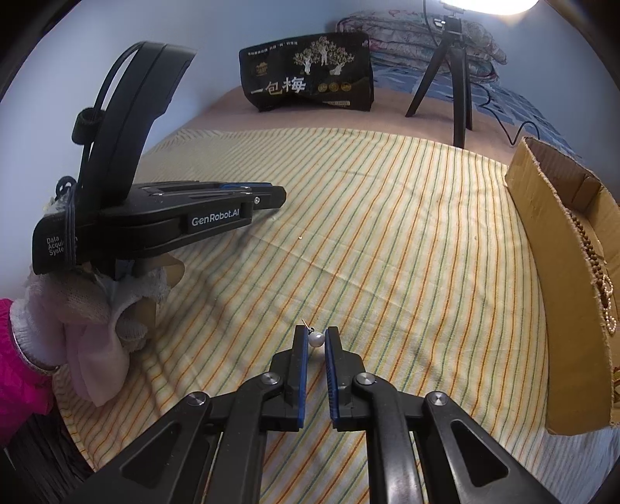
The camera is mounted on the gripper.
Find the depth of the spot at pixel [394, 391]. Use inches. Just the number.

2.6

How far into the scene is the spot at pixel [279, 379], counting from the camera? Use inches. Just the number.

3.0

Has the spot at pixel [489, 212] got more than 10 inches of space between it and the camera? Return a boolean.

False

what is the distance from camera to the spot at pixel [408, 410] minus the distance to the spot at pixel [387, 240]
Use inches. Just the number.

-4.0

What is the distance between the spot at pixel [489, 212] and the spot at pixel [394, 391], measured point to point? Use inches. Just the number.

7.6

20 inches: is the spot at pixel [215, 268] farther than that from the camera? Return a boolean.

False

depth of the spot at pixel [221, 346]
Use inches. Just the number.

5.5

